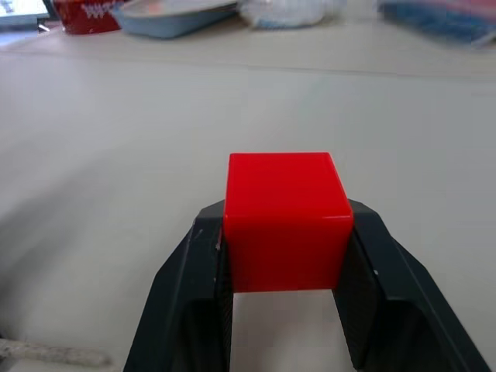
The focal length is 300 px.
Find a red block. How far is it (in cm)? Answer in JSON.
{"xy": [288, 215], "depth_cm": 6.7}
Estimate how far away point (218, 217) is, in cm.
7.0
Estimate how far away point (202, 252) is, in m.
0.06
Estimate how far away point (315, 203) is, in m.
0.07
